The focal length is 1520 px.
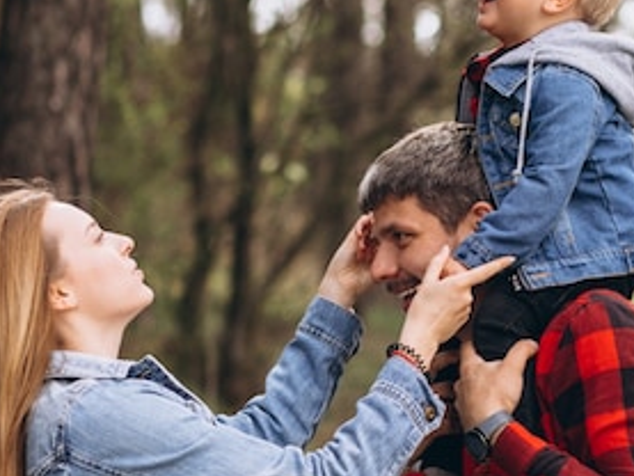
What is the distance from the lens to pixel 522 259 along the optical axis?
9.38 feet

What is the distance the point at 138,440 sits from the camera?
2.67 metres

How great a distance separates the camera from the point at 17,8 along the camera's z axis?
6438mm

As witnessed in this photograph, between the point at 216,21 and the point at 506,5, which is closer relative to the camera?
the point at 506,5

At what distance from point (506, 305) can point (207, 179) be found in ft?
19.7

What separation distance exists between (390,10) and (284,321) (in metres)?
3.04

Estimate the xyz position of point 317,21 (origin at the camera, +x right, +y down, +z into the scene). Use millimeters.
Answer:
(4, -1201, 8547)

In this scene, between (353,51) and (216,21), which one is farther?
(353,51)

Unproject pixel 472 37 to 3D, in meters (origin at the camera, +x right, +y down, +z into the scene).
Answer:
(0.86, -1.11, 8.46)

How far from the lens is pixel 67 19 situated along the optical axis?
6.40m

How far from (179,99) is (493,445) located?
20.8ft

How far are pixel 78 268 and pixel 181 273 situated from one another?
577cm

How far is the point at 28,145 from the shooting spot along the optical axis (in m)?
6.37

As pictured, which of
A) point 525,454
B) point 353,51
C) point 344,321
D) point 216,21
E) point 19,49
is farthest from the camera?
point 353,51

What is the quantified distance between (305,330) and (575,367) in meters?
0.63

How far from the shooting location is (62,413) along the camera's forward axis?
2.72 m

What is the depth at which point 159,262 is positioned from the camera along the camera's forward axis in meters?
8.41

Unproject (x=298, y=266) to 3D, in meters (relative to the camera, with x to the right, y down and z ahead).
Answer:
(-0.13, 0.20, 10.80)

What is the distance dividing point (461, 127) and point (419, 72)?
6637mm

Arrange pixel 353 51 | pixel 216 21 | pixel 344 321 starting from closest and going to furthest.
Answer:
1. pixel 344 321
2. pixel 216 21
3. pixel 353 51

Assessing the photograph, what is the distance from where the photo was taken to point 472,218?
9.77 feet

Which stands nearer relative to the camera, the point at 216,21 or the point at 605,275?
the point at 605,275

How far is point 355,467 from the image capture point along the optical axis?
269 centimetres
